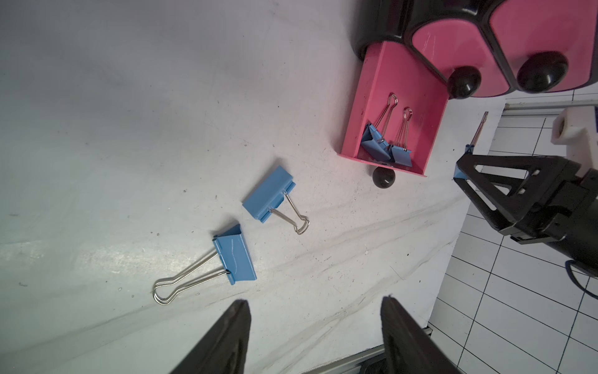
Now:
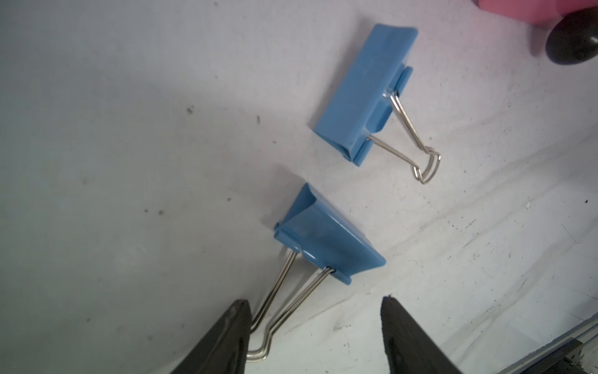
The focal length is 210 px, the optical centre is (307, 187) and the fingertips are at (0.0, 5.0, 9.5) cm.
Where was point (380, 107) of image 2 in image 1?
[278, 197]
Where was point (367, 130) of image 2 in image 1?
[270, 207]
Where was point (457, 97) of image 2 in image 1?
[324, 193]
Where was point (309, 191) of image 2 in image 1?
[238, 228]
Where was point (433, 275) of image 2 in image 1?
[300, 285]
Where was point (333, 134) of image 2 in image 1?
[251, 207]
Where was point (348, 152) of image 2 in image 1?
[257, 217]
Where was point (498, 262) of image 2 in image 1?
[345, 283]
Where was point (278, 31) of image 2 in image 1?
[234, 162]
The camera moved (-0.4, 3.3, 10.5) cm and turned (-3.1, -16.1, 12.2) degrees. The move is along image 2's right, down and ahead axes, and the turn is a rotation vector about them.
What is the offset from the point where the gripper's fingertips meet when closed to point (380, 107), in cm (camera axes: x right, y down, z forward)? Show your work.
Match in image 1: (278, 197)
Lens distortion: small
Without the rotation = (278, 197) rotated by (3.1, 16.1, -12.2) degrees = (339, 185)
Disparity in y = 185 - 107 = 78 px
Pixels from centre = 185 - 187 = -2 px
Depth = (focal length * move down - pixels from centre * move ahead) / disparity = (210 * 3.3 - (-2) * 10.5) / 78 = (693 - (-21)) / 78 = 714 / 78 = 9.2 cm
Right of the camera ~ 3.2 cm
Down from the camera ~ -3.3 cm
From the fingertips = (right, down, depth) - fingertips = (3.2, -3.3, 9.2) - (0.0, 5.0, 9.5) = (3.2, -8.3, -0.3) cm
If I closed now, would that point be between the fingertips? no
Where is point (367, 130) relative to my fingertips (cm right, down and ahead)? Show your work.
Match in image 1: (270, 207)
Lens distortion: small, but non-square pixels can throw off triangulation
Estimated depth ~ 9.0 cm
Right of the camera ~ 2.6 cm
Down from the camera ~ -2.3 cm
From the fingertips = (right, down, depth) - fingertips = (2.6, -2.3, 9.0) - (0.0, 5.0, 9.5) = (2.6, -7.3, -0.5) cm
If I closed now, would that point be between the fingertips? no
